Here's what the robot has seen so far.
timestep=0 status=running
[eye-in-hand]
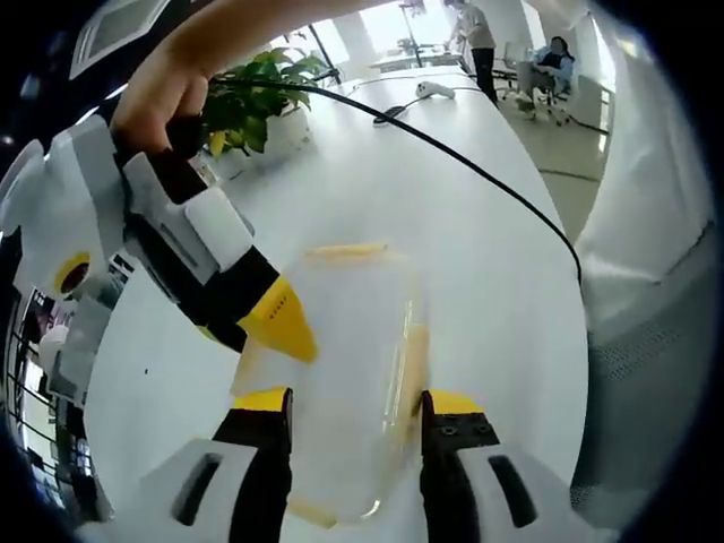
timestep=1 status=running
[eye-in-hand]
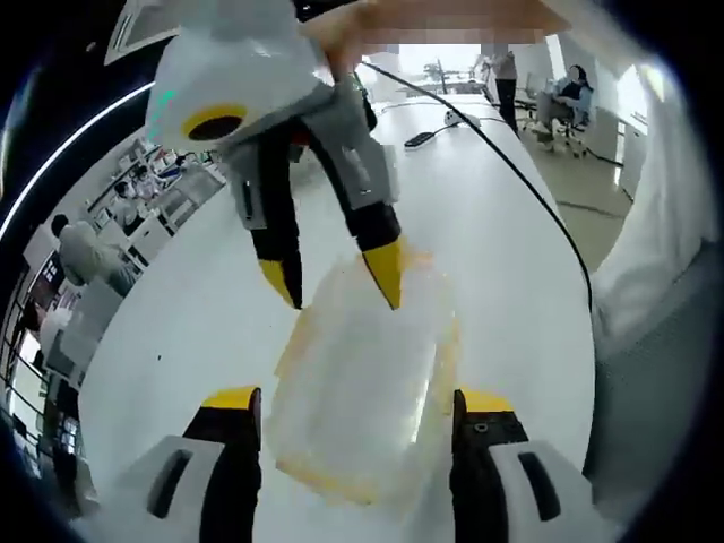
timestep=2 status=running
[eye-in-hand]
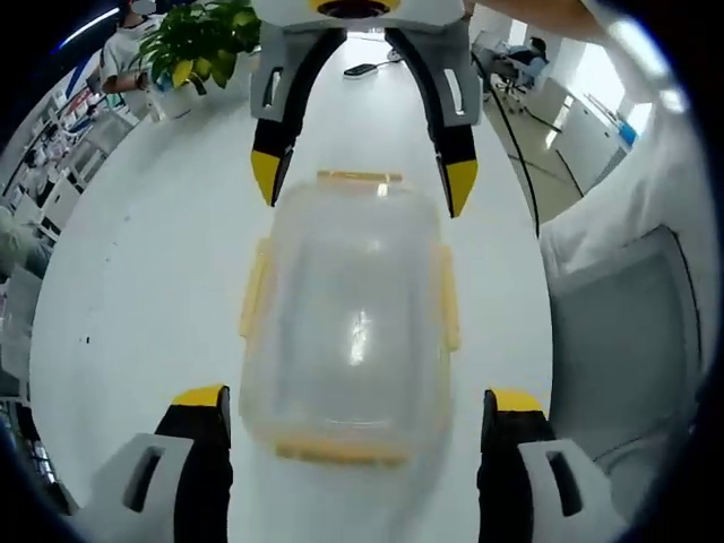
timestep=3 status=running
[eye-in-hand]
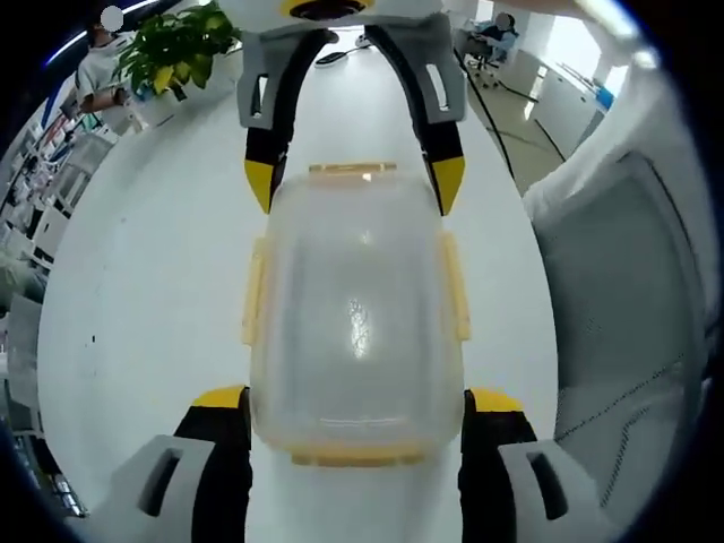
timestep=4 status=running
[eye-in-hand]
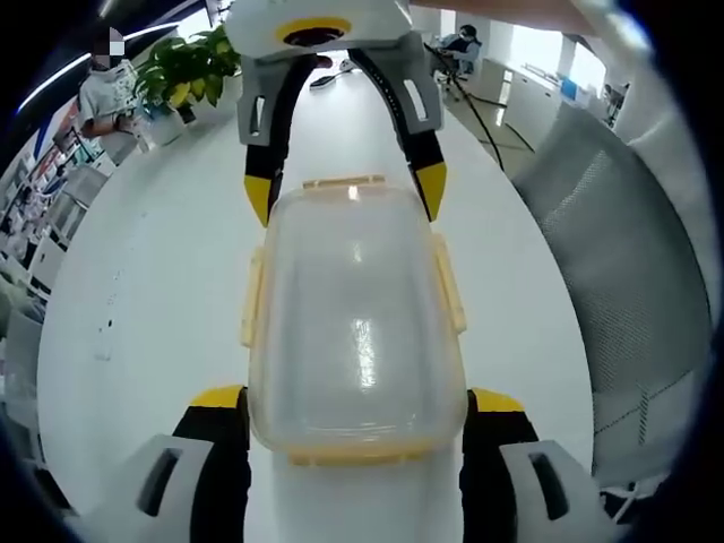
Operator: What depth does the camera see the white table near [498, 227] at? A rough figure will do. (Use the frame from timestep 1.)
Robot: The distance between the lens and the white table near [498, 227] is 28 cm.
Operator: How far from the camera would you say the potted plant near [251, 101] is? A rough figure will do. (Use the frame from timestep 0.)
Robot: The depth of the potted plant near [251, 101] is 38 cm.
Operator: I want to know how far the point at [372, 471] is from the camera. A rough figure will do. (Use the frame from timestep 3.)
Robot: The distance from the camera to the point at [372, 471] is 14 cm.
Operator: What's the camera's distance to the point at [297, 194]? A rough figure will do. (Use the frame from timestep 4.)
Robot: The camera is separated from the point at [297, 194] by 15 cm.
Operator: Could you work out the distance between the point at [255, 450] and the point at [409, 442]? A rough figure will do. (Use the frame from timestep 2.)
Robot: Straight-line distance, the point at [255, 450] to the point at [409, 442]: 13 cm.
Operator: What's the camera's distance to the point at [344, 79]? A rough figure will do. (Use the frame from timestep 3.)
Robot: The distance from the camera to the point at [344, 79] is 37 cm.
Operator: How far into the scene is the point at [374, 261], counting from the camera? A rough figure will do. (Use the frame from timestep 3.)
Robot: Along the camera's viewing axis, the point at [374, 261] is 12 cm out.
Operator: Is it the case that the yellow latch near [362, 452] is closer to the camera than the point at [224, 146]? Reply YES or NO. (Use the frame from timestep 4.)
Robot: YES
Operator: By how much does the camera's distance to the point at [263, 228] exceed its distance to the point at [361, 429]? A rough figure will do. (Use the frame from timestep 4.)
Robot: The depth of the point at [263, 228] minus the depth of the point at [361, 429] comes out to 16 cm.
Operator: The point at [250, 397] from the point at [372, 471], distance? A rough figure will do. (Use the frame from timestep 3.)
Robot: The actual distance between the point at [250, 397] and the point at [372, 471] is close to 12 cm.
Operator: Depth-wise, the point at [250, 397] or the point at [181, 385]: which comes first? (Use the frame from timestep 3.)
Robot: Depth-wise, of the point at [250, 397] and the point at [181, 385], the nearer is the point at [250, 397].
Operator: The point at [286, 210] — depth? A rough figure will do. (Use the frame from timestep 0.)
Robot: The point at [286, 210] sits 39 cm from the camera.
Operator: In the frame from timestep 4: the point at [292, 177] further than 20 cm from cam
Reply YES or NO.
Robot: YES
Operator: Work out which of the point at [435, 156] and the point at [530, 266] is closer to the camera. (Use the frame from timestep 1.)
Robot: Checking the point at [435, 156] against the point at [530, 266], the one with less depth is the point at [530, 266].
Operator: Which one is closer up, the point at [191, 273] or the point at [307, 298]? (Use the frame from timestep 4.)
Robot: Out of the point at [191, 273] and the point at [307, 298], closest to the camera is the point at [307, 298].
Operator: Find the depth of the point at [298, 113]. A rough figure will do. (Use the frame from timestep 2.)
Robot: The z-distance from the camera to the point at [298, 113] is 11 cm.
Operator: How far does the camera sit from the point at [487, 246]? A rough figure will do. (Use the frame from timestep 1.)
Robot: From where the picture was taken, the point at [487, 246] is about 27 cm away.
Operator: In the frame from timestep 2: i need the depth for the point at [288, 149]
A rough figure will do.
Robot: In camera coordinates, the point at [288, 149] has a depth of 12 cm.
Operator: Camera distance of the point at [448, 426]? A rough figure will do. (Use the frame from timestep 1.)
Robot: The point at [448, 426] sits 16 cm from the camera.
